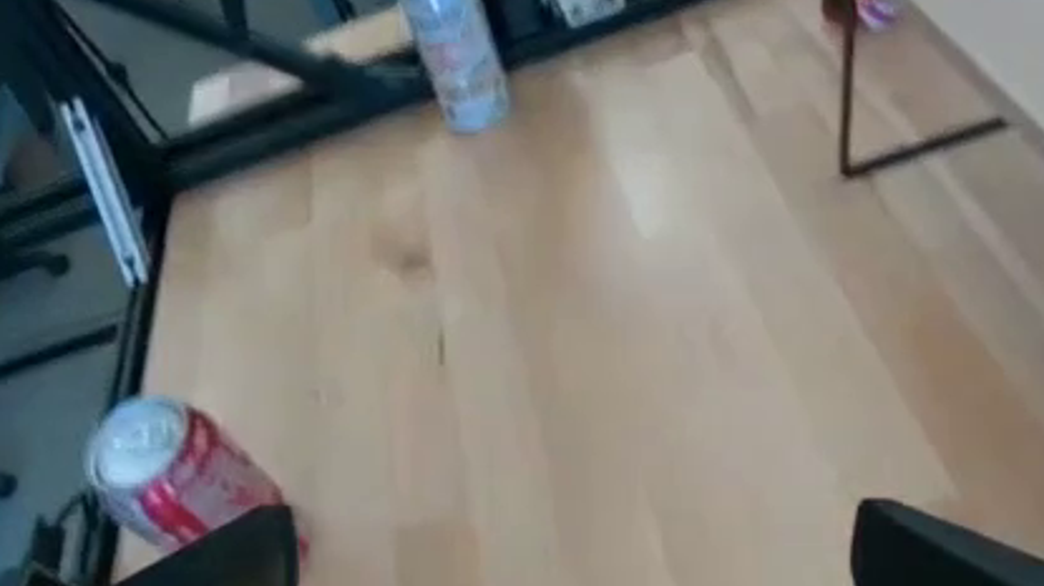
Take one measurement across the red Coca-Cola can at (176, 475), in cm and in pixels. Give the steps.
Physical size ≈ 6.1 cm
Edges: (126, 525), (221, 431)
Apparent size = sqrt((221 - 126)^2 + (525 - 431)^2) = 134 px
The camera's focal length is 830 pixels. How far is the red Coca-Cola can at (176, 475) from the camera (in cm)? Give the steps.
Depth = focal length * physical size / apparent size = 830 * 6.1 / 134 = 37.8 cm
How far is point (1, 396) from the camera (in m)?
2.050
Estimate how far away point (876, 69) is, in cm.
56.9
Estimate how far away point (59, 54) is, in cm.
64.1
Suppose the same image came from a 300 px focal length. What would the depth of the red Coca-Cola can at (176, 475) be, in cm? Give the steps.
Depth = focal length * physical size / apparent size = 300 * 6.1 / 134 = 13.7 cm
